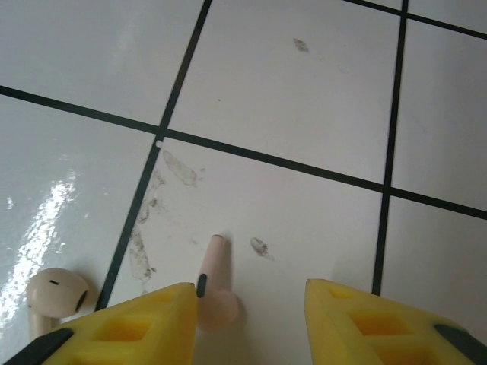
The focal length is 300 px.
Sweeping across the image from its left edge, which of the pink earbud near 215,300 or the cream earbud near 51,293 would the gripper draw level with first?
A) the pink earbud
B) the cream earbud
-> B
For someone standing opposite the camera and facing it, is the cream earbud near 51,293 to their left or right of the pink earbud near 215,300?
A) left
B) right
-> B
